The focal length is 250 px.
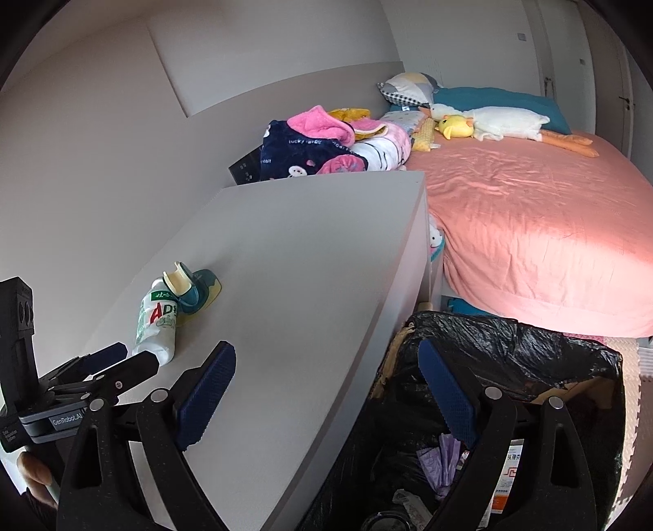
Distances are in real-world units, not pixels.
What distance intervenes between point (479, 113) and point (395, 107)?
0.693m

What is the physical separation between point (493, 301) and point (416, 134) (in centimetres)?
89.6

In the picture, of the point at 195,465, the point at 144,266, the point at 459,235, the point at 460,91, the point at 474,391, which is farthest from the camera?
the point at 460,91

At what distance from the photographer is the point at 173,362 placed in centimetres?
22.6

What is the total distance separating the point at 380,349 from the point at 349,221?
6.11 inches

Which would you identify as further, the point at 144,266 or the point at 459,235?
the point at 459,235

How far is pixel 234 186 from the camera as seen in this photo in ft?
1.859

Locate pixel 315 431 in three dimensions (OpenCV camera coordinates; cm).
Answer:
(-0.8, 10.7, 14.8)

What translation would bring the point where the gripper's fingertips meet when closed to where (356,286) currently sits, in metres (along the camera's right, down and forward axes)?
(0.026, -0.026, 0.100)

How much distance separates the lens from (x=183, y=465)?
41mm

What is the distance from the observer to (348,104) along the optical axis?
106.0cm

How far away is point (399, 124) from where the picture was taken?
1113 millimetres

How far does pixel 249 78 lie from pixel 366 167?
1.519 ft

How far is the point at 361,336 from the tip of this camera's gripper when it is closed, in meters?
0.069

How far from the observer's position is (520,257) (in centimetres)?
60.6

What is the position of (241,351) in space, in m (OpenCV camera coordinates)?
(-0.078, 0.070, 0.213)

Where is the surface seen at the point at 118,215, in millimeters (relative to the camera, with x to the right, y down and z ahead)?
(-424, -121, 369)

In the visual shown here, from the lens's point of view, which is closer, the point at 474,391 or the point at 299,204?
the point at 474,391

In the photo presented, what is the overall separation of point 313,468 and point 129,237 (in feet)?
1.727

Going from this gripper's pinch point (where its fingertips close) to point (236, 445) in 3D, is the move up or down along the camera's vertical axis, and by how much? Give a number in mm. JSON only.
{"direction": "down", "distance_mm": 94}

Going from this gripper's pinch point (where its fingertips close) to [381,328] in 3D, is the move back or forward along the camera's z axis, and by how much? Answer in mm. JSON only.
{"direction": "forward", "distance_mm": 98}

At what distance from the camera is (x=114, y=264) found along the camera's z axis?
0.376m

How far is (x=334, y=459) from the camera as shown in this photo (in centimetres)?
19.1

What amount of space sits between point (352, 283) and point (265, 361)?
0.105 metres

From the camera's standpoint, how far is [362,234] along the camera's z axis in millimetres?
278

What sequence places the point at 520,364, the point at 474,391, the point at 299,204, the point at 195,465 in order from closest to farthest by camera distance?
the point at 474,391 < the point at 195,465 < the point at 520,364 < the point at 299,204

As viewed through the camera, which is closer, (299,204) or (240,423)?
(240,423)
